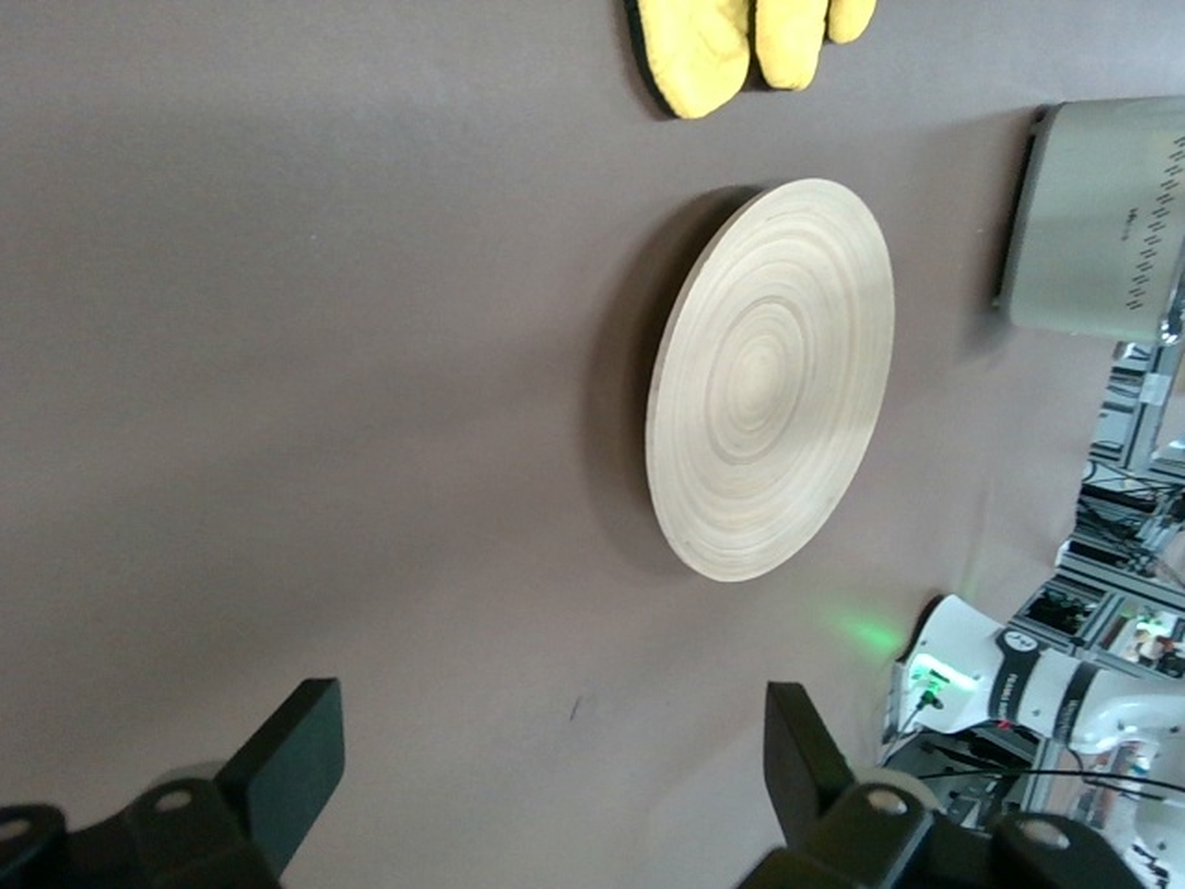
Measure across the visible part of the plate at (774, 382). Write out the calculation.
Physical size ~ 29.3 cm
Opposite edges: (704, 576), (834, 185)
Size in the image = sqrt((834 - 704)**2 + (576 - 185)**2) = 412 px
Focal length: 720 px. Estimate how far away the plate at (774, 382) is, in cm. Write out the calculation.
Distance from the camera = focal length * physical size / size in the image = 720 * 29.3 / 412 = 51.2 cm
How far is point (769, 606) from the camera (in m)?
0.70
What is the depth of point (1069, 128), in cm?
77.0
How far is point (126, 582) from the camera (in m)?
0.30
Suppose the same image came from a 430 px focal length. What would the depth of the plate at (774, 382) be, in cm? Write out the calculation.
Distance from the camera = focal length * physical size / size in the image = 430 * 29.3 / 412 = 30.6 cm
